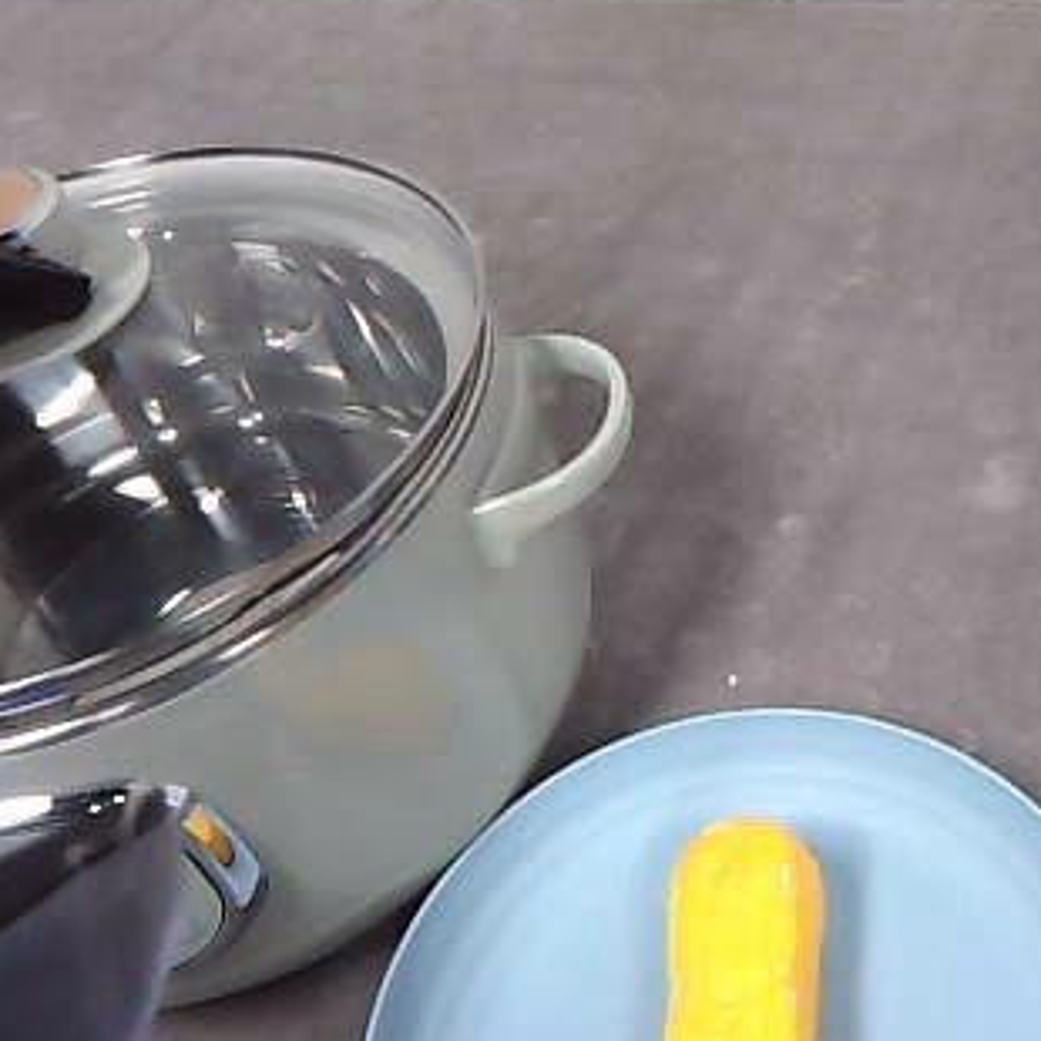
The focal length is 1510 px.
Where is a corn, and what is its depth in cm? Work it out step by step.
Pixel: (743, 918)
Edges: (664, 1029), (812, 1033)
Span in pixels = sqrt((812 - 664)^2 + (1033 - 1029)^2) = 148 px
Physical span: about 3.6 cm
Distance from the camera = focal length * physical span / span in pixels = 1510 * 3.6 / 148 = 36.7 cm
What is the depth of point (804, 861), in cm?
39.8
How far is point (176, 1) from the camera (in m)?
0.915
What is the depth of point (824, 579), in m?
0.514
